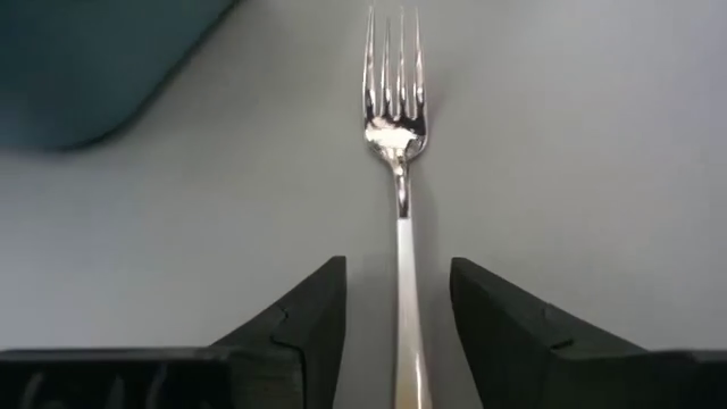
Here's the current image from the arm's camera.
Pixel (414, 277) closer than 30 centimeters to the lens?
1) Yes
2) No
1
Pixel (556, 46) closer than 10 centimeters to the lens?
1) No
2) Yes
1
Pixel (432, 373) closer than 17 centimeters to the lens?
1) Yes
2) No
1
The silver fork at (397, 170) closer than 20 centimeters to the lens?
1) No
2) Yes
2
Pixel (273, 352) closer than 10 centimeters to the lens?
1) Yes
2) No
1
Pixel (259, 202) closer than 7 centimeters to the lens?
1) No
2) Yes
1
